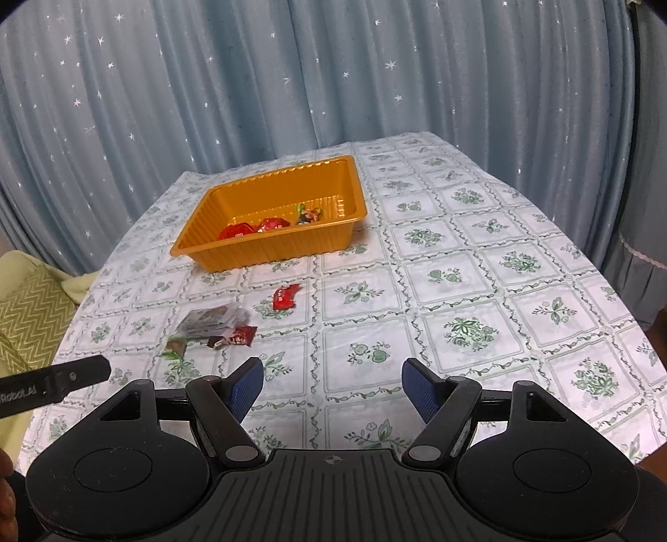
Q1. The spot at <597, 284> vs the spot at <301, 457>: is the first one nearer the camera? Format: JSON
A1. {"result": false}

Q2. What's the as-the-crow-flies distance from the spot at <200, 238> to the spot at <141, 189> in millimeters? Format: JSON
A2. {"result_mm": 681}

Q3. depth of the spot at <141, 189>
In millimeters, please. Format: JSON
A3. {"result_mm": 913}

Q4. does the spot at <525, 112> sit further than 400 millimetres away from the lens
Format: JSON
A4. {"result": true}

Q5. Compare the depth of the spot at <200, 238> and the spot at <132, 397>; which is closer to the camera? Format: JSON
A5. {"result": "spot at <132, 397>"}

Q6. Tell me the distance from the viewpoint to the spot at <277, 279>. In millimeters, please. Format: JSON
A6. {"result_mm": 402}

